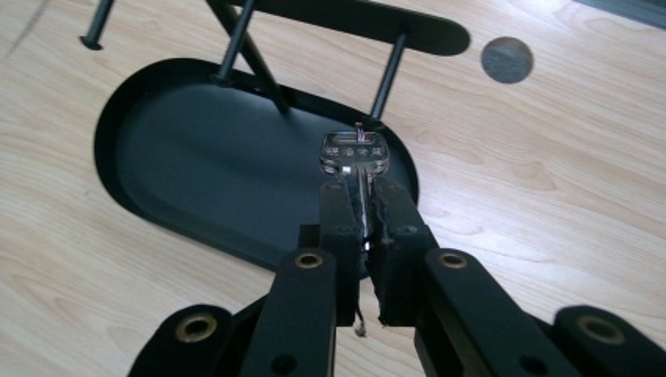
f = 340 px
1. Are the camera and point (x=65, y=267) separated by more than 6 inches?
yes
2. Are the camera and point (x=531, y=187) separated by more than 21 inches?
no
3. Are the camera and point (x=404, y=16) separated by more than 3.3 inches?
yes
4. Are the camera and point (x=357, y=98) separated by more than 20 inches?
no
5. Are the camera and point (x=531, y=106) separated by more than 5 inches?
yes
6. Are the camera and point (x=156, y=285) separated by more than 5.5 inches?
yes
